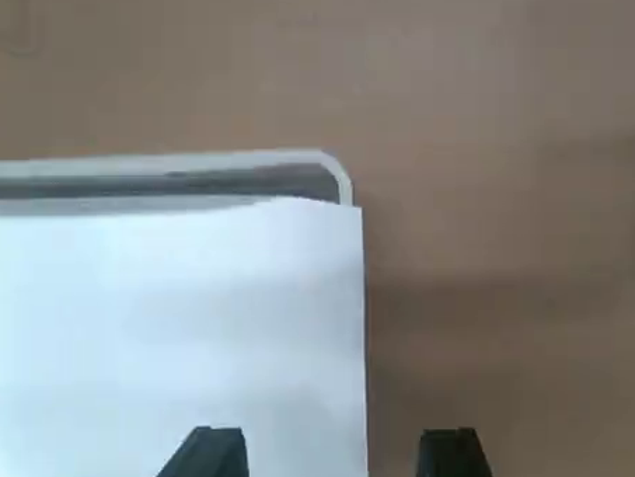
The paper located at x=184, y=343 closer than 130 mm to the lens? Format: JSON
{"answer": false}
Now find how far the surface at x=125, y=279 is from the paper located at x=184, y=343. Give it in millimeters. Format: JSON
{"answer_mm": 48}
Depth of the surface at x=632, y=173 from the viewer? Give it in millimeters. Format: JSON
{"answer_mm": 271}
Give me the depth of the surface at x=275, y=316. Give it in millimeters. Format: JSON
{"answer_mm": 303}
